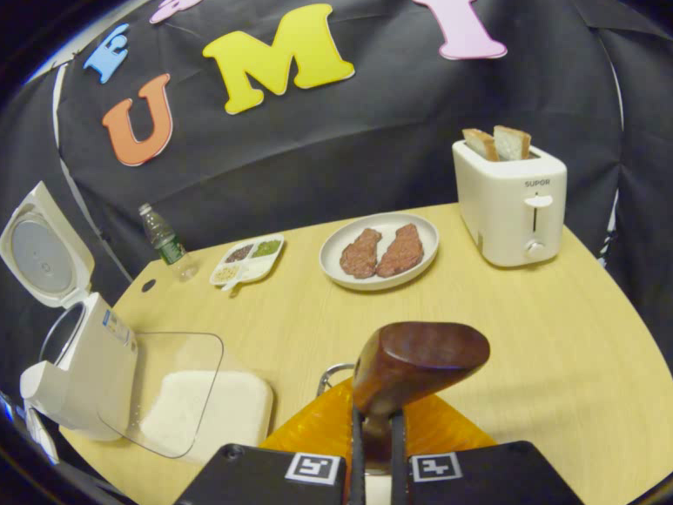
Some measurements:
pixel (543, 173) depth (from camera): 25.9 centimeters
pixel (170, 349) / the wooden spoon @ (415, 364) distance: 51.1 centimeters
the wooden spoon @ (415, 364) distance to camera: 5.9 centimeters
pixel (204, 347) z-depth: 39.7 centimeters
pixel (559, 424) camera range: 14.7 centimeters
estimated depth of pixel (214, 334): 42.1 centimeters
